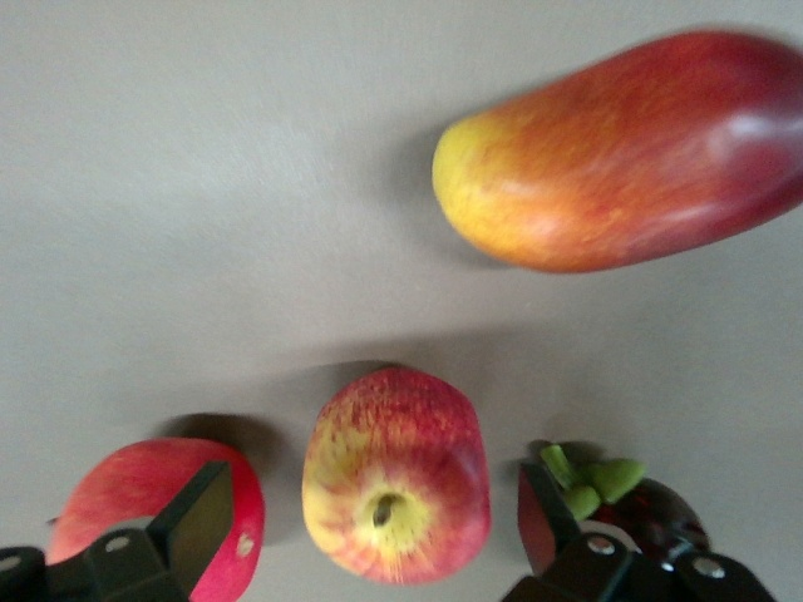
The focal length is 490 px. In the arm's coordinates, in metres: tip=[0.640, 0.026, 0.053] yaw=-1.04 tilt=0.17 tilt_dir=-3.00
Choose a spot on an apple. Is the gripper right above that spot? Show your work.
Apple: at (395, 475)
Where the gripper would land: (374, 490)
Gap right in the image ~ 0.007 m
Gap up in the image ~ 0.008 m
Image right, in the arm's axes = (cos(yaw), sin(yaw)) = (cos(-1.04), sin(-1.04)) = (0.506, -0.862)
Image up, in the arm's axes = (-sin(yaw), cos(yaw)) = (0.862, 0.506)
Move = gap right * image right + gap up * image up = 0.007 * (0.506, -0.862) + 0.008 * (0.862, 0.506) = (0.010, -0.002) m
Goal = tip + move = (0.640, 0.026) + (0.010, -0.002) = (0.650, 0.024) m
Distance to move = sqrt(0.010**2 + (-0.002)**2) = 0.010 m
Lined up (within 0.02 m)? 0.010 < 0.02, so yes
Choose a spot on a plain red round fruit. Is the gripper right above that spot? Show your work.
Plain red round fruit: at (137, 497)
Where the gripper would land: (374, 490)
Gap right in the image ~ -0.090 m
Gap up in the image ~ -0.010 m
Image right, in the arm's axes = (cos(yaw), sin(yaw)) = (cos(-1.04), sin(-1.04)) = (0.506, -0.862)
Image up, in the arm's axes = (-sin(yaw), cos(yaw)) = (0.862, 0.506)
Move = gap right * image right + gap up * image up = -0.090 * (0.506, -0.862) + (-0.010) * (0.862, 0.506) = (-0.054, 0.073) m
Goal = tip + move = (0.640, 0.026) + (-0.054, 0.073) = (0.586, 0.099) m
Distance to move = sqrt((-0.054)**2 + 0.073**2) = 0.091 m
Lined up (within 0.02 m)? 0.091 >= 0.02, so no
